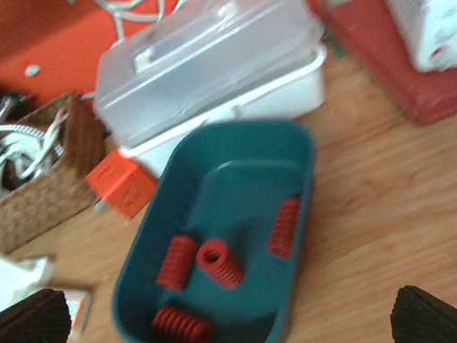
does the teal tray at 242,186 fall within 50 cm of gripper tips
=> Yes.
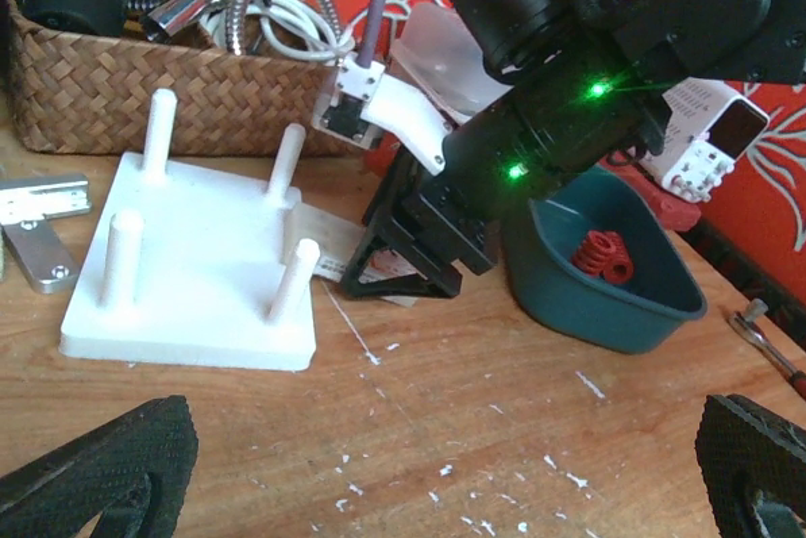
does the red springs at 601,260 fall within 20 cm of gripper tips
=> No.
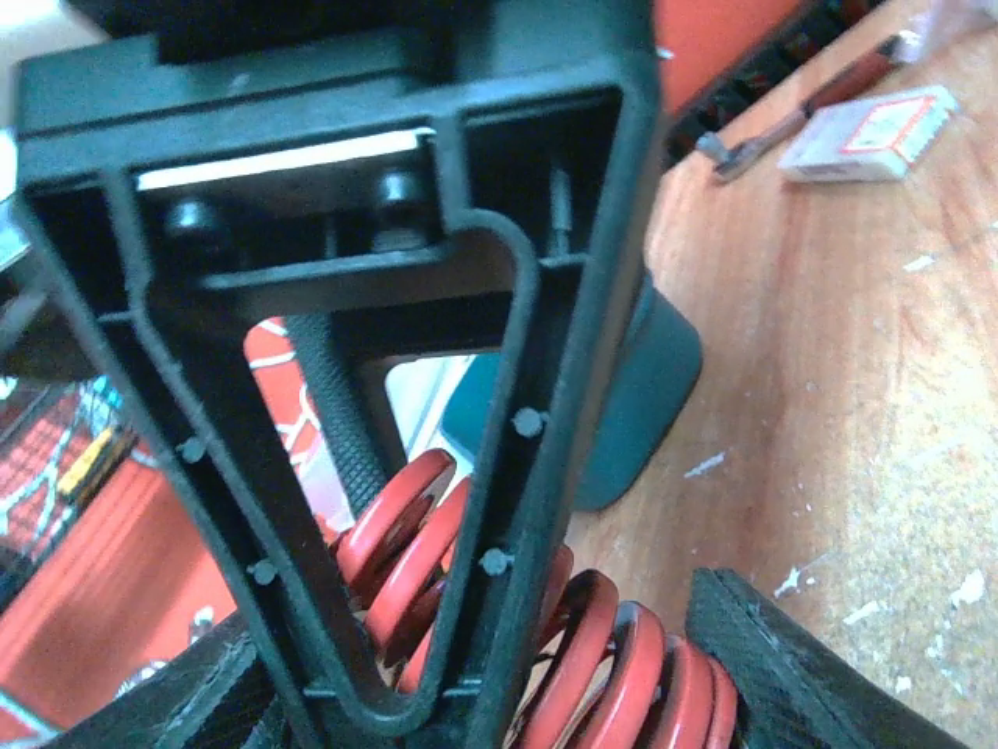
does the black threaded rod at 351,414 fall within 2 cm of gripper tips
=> No.
